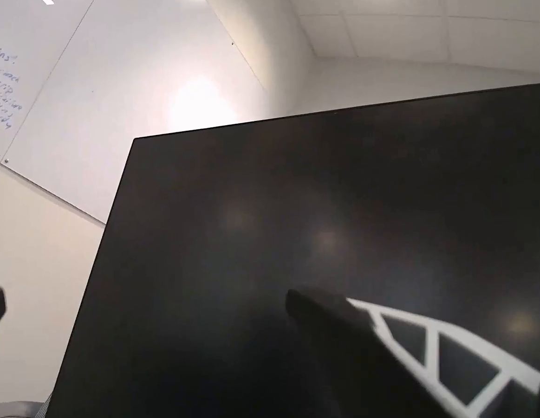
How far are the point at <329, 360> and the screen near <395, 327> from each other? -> Approximately 17 millimetres
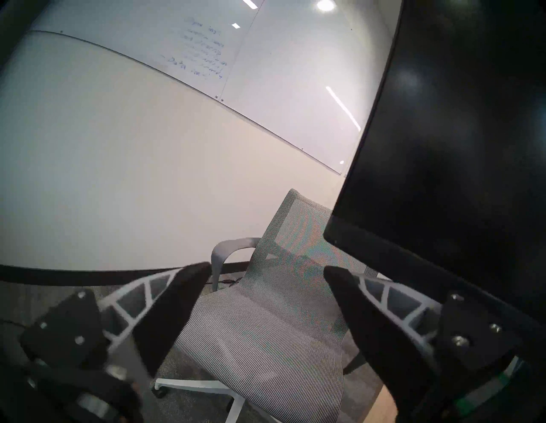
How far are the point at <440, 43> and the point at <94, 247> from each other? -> Approximately 1447 millimetres
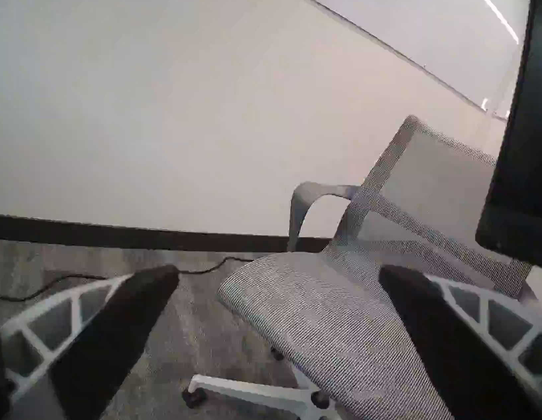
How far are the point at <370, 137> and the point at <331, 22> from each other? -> Approximately 669 millimetres
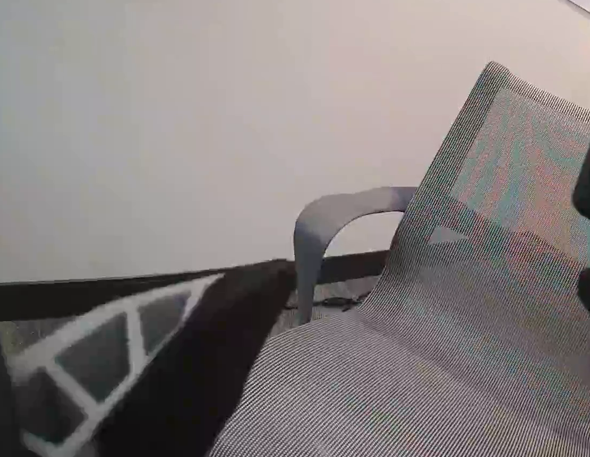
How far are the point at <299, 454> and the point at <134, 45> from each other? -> Approximately 926 millimetres
